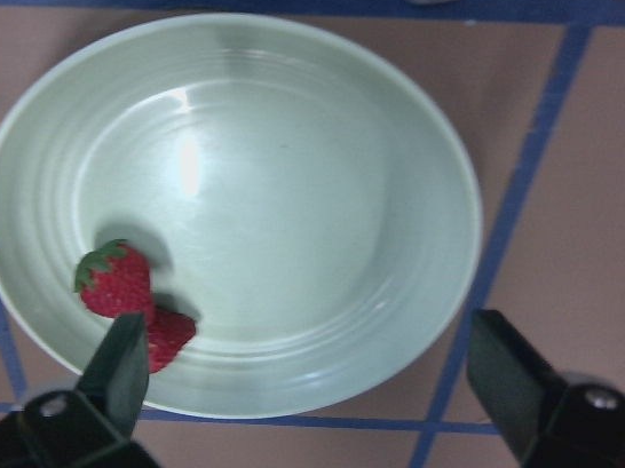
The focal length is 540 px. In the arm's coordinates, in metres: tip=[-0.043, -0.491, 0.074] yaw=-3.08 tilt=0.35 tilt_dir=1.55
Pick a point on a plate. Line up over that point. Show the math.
Plate: pixel (293, 188)
Spot straight below the gripper: (304, 194)
Offset right in the image ≈ -0.004 m
Offset up in the image ≈ 0.002 m
Image right, in the arm's axes = (cos(yaw), sin(yaw)) = (cos(-3.08), sin(-3.08)) = (-0.998, -0.062)
Image up, in the arm's axes = (-sin(yaw), cos(yaw)) = (0.062, -0.998)
Move = offset right × image right + offset up × image up = -0.004 × (-0.998, -0.062) + 0.002 × (0.062, -0.998) = (0.004, -0.002) m
New position = tip + move = (-0.043, -0.491) + (0.004, -0.002) = (-0.039, -0.493) m
Length of the move = √(0.004² + (-0.002)²) = 0.004 m
Lined up to begin with (within 0.02 m)? 0.004 < 0.02, so yes
